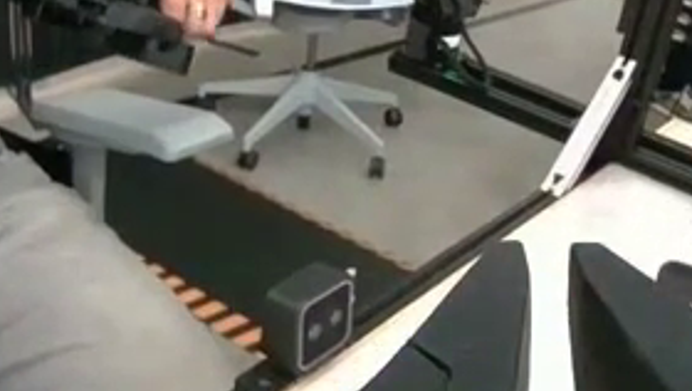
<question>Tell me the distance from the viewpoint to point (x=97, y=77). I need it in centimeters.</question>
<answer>304.8 cm</answer>
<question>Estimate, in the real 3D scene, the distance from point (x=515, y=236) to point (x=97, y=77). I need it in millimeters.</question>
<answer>2661 mm</answer>
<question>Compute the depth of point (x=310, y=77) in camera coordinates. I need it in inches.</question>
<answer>114.9 in</answer>
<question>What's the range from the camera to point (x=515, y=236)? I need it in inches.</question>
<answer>24.5 in</answer>
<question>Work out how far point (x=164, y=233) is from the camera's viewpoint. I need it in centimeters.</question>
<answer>225.1 cm</answer>
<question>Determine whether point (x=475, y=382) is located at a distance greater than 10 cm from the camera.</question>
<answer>no</answer>
